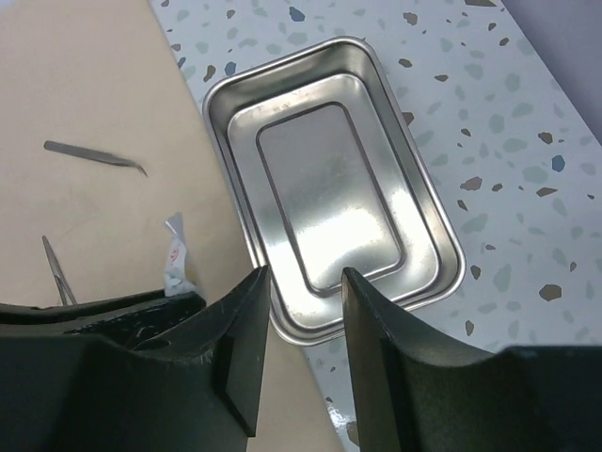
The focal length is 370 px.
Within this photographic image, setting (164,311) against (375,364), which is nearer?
(375,364)

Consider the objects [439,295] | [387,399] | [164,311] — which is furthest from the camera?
[439,295]

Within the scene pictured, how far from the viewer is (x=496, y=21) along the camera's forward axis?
14.26 inches

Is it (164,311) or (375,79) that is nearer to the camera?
(164,311)

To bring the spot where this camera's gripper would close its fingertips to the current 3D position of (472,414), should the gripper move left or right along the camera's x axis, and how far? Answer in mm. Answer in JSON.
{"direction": "right", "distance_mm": 19}

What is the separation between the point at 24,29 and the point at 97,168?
0.613 feet

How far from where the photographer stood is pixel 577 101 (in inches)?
13.46

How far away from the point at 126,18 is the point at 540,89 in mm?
428

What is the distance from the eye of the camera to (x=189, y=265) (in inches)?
8.26

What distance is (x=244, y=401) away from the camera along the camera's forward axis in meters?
0.089

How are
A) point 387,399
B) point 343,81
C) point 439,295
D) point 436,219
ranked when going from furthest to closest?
point 343,81 → point 436,219 → point 439,295 → point 387,399

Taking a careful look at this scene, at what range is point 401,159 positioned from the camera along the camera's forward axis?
0.341 m

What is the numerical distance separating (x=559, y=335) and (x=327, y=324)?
19.6 cm

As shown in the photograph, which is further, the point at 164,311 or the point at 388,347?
the point at 164,311

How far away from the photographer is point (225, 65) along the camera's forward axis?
0.375 meters

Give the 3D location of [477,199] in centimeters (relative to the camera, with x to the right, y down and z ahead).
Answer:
(15.3, -3.0, 33.4)

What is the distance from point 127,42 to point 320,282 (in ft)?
1.055

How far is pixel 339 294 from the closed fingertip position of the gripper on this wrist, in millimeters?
186

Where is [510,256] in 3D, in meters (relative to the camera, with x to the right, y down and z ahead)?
(0.178, 0.022, 0.324)

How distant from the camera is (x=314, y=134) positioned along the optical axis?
0.356m

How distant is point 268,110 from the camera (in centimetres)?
36.3

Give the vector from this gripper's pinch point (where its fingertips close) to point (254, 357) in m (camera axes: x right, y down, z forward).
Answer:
(-0.014, 0.018, -0.044)

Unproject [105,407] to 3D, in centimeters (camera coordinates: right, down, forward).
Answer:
(-2.0, 1.7, 3.5)

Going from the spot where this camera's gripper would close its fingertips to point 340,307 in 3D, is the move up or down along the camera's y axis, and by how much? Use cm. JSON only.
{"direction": "down", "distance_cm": 4.9}

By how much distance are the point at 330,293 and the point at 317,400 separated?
0.299 feet

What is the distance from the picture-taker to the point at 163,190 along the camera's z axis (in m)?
0.356

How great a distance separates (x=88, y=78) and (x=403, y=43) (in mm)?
325
